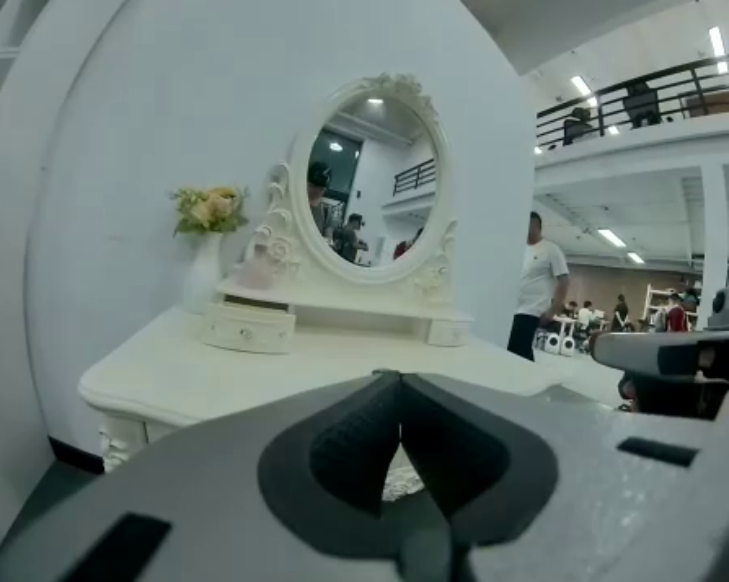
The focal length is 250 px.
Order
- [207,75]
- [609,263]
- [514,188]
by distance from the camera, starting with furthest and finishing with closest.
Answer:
[609,263] > [514,188] > [207,75]

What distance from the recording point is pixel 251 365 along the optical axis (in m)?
0.406

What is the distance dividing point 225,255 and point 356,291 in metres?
0.382

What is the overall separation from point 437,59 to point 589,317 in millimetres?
6911

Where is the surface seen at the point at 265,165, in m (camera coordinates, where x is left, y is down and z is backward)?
(0.286, -0.342, -0.616)

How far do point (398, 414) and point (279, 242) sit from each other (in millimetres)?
604

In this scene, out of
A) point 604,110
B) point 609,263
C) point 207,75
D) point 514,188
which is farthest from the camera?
point 609,263

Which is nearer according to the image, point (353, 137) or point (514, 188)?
point (353, 137)

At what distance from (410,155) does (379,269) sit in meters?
0.407

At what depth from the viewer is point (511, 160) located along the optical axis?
2.974 feet

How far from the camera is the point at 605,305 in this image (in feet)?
14.497

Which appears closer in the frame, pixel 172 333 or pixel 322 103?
pixel 172 333

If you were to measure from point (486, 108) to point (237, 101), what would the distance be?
0.972 meters

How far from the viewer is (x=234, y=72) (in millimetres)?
515

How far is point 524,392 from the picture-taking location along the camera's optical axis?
18.16 inches

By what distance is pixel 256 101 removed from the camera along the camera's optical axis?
0.561 meters

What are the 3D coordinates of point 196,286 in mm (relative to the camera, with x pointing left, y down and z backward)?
(401, -2, -540)

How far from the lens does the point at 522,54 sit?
262.2cm

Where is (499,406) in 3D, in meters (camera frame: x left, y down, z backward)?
(-0.041, 0.037, -0.068)

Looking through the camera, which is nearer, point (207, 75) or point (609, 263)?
point (207, 75)

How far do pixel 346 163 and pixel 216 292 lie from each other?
0.505m

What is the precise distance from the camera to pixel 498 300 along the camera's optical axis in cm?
99.3

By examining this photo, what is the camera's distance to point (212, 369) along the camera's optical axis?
0.360 metres
